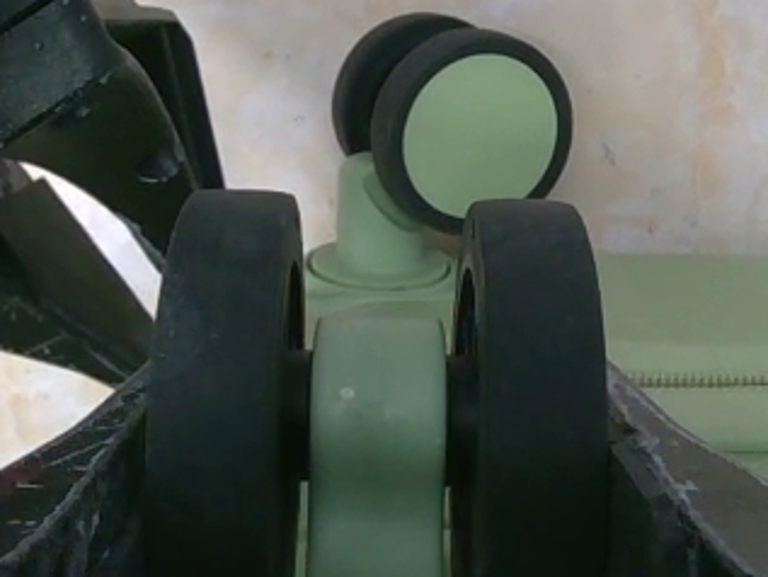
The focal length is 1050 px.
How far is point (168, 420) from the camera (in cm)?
10.1
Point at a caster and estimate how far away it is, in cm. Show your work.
Position in the image: (526, 415)
Endpoints: (473, 428), (606, 433)
Size in the image = sqrt((606 - 473)^2 + (433 - 428)^2) = 133 px
Physical size: about 1.4 cm
Distance from the camera = focal length * physical size / size in the image = 1050 * 1.4 / 133 = 11.1 cm
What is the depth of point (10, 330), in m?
0.189
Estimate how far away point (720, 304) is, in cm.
26.4
